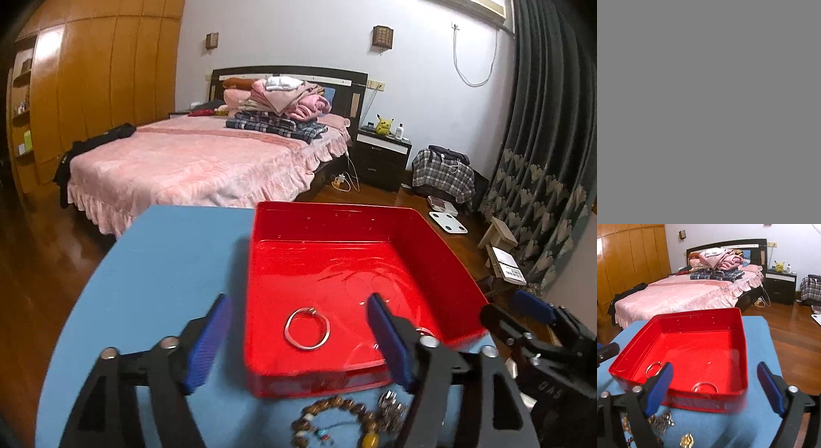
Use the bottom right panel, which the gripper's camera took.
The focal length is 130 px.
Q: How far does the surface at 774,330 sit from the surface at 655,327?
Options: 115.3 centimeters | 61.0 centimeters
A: 115.3 centimeters
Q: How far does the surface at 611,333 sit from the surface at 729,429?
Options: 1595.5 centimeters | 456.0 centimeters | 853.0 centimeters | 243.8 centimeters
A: 243.8 centimeters
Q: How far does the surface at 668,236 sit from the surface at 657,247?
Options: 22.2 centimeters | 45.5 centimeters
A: 45.5 centimeters
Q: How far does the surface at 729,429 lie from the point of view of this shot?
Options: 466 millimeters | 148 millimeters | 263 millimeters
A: 148 millimeters
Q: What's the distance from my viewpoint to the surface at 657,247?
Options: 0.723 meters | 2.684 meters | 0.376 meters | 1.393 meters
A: 2.684 meters
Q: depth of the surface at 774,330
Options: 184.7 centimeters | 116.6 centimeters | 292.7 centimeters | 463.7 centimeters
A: 116.6 centimeters
